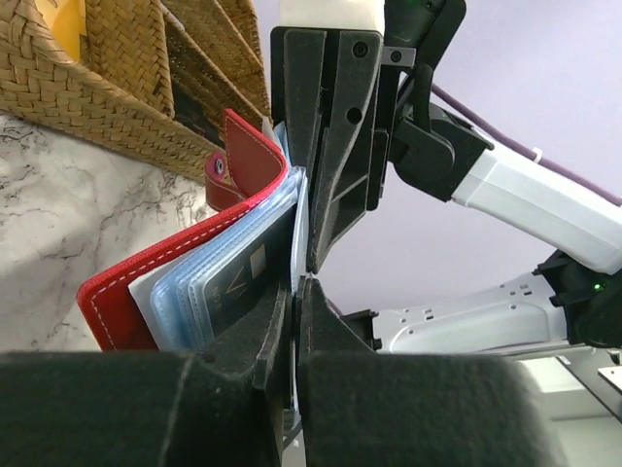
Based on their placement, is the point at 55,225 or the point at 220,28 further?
the point at 220,28

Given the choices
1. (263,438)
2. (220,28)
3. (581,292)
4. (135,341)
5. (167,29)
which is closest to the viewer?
(263,438)

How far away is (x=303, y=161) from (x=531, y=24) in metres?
0.553

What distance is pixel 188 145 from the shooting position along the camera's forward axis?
11.39 inches

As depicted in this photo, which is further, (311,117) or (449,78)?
(449,78)

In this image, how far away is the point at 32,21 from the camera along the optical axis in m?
0.154

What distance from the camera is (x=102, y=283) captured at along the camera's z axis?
9.8 cm

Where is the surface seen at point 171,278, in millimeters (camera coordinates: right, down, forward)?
(-39, 11, 104)

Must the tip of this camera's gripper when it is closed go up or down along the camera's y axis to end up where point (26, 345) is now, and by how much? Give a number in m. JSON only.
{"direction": "down", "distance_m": 0.035}

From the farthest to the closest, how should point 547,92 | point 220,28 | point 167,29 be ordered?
point 547,92, point 220,28, point 167,29

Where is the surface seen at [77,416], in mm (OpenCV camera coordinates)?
(-19, 14, 30)

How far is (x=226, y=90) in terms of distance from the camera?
14.97 inches

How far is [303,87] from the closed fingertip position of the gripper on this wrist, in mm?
105

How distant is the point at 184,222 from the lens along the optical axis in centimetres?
35.9

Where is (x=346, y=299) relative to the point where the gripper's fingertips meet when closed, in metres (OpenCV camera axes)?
(0.074, 0.108, 0.644)

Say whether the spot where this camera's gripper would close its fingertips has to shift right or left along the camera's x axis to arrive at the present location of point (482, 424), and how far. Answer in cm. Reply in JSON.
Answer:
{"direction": "right", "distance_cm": 2.0}

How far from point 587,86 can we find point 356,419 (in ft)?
2.335

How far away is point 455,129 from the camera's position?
28.4 cm

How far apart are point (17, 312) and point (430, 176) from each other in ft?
0.900

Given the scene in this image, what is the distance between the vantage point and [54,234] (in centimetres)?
21.7

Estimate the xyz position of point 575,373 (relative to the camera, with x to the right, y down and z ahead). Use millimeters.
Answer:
(564, 290, 812)

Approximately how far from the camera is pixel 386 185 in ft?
2.258

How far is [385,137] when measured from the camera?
0.223 m

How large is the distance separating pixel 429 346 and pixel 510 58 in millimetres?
450

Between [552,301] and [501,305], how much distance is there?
48 millimetres

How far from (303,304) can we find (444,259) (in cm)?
66.4

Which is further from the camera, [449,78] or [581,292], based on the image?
[449,78]
